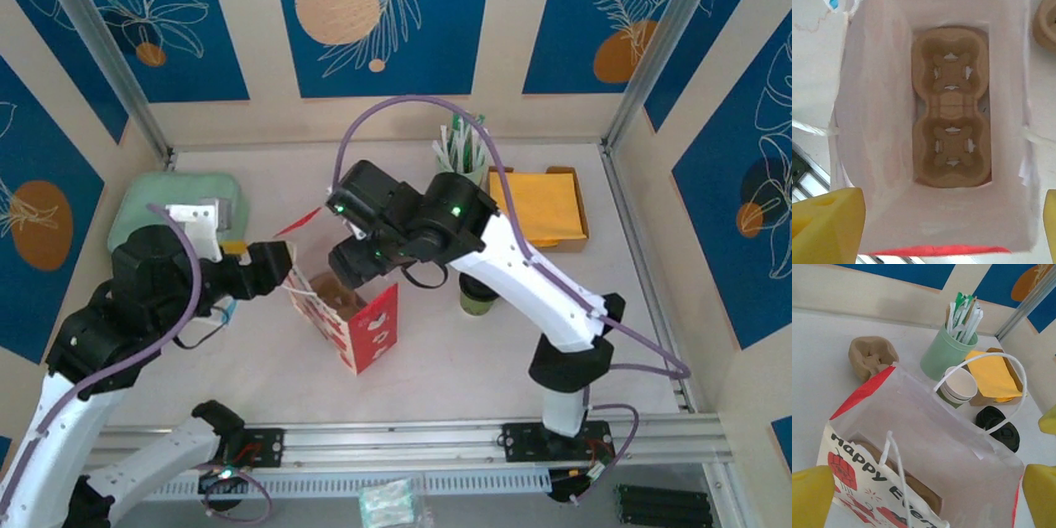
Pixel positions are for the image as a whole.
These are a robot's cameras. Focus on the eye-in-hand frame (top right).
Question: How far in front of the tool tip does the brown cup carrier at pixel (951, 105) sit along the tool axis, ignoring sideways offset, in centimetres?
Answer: 26.8 cm from the fingertips.

